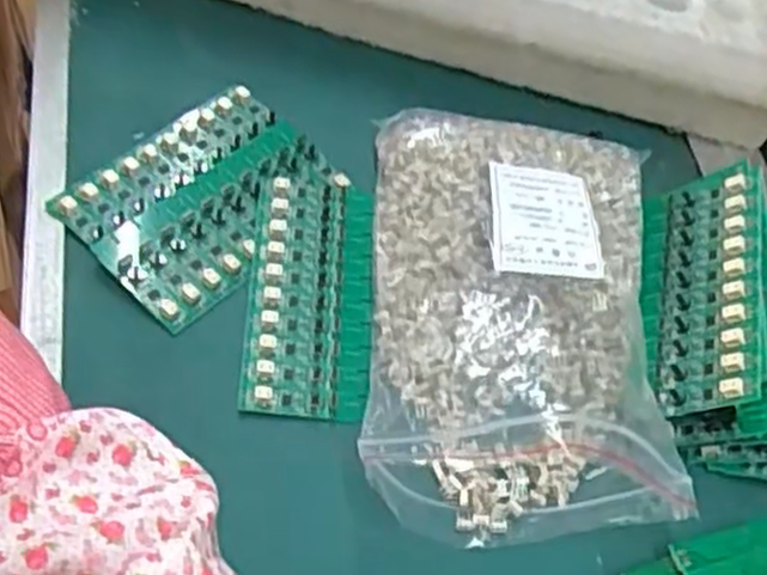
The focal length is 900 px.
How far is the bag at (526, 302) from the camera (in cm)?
43.5
